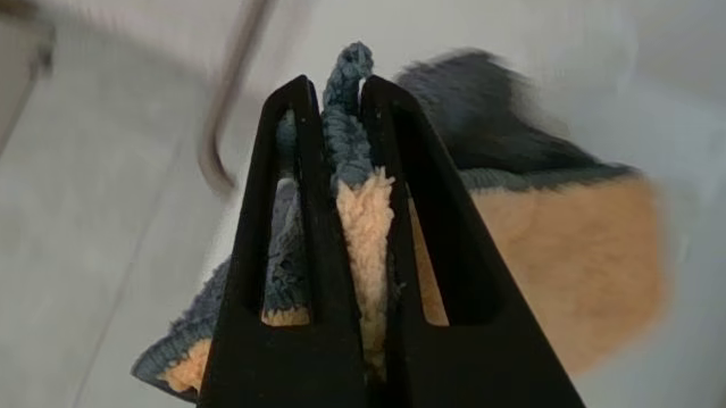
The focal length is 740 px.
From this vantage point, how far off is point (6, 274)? It's roughly 145.1 centimeters from the lens.
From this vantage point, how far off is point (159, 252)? It's roughly 131.7 centimeters from the lens.
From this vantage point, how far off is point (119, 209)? It's roughly 135.3 centimeters from the lens.
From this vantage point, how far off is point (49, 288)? It's roughly 140.7 centimeters from the lens.
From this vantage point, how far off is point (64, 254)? It's roughly 139.7 centimeters from the lens.
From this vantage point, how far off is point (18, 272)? It's roughly 143.9 centimeters from the lens.
